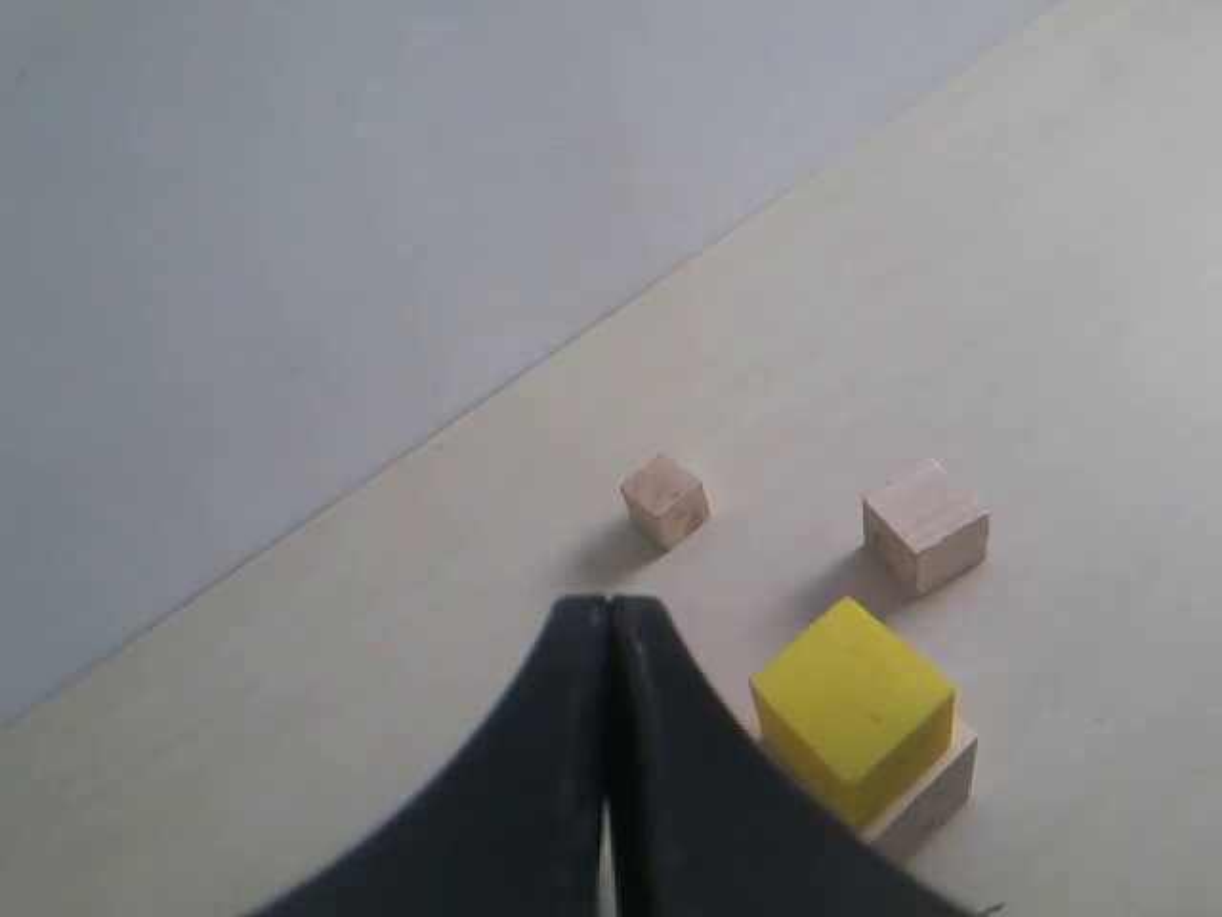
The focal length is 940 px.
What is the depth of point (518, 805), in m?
0.072
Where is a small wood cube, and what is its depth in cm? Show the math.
Location: (663, 495)
Opposite edges: (637, 472), (695, 530)
Size in pixels = √((695 - 637)² + (530 - 472)²) = 82 px
Physical size ≈ 5.5 cm
Depth = focal length · physical size / size in pixels = 940 · 5.5 / 82 = 63.0 cm
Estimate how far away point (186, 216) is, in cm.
54.3
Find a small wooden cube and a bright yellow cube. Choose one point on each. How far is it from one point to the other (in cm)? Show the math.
Small wooden cube: pixel (927, 524), depth ≈ 53.5 cm
Bright yellow cube: pixel (854, 707), depth ≈ 38.4 cm
Gap in the image plane ≈ 9.9 cm
Depth gap = 53.5 - 38.4 = 15.1 cm
Distance = √(gap in the image plane² + depth gap²) = √(9.9² + 15.1²) = 18.1 cm
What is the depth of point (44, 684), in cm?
65.5
